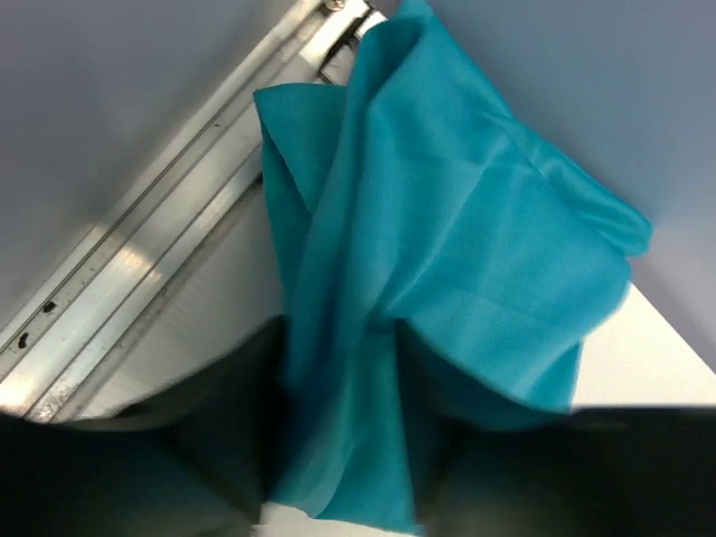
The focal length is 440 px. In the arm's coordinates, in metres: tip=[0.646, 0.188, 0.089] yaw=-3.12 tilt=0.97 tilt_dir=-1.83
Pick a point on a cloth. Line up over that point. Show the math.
Cloth: pixel (423, 212)
Spot straight below the gripper: (340, 324)
Gap right in the picture ~ 0.030 m
Gap up in the picture ~ 0.040 m
Picture right, in the arm's axes = (cos(yaw), sin(yaw)) = (cos(-3.12), sin(-3.12)) = (-1.000, -0.022)
Picture up, in the arm's axes = (-sin(yaw), cos(yaw)) = (0.022, -1.000)
Move = gap right * picture right + gap up * picture up = 0.030 * (-1.000, -0.022) + 0.040 * (0.022, -1.000) = (-0.029, -0.041) m
Target = tip + move = (0.646, 0.188) + (-0.029, -0.041) = (0.617, 0.147) m
Distance to move = sqrt((-0.029)**2 + (-0.041)**2) = 0.050 m
Lined up to begin with (within 0.02 m)? 0.050 >= 0.02, so no
